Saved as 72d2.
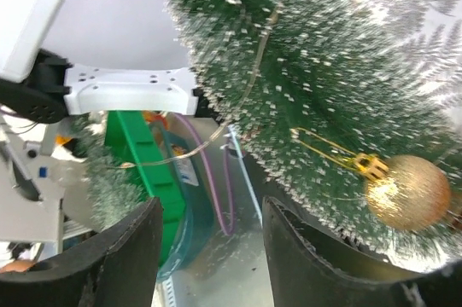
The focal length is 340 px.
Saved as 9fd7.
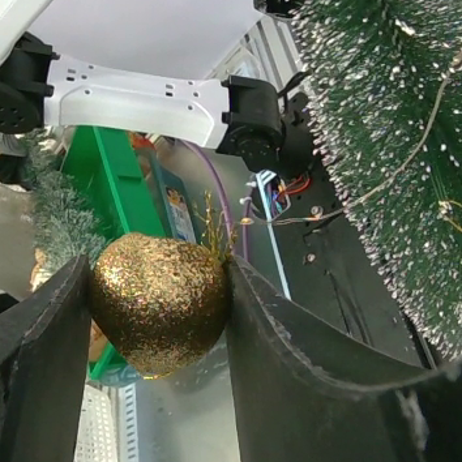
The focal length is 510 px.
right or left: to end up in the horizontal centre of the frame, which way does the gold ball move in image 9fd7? right
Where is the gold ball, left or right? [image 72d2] right
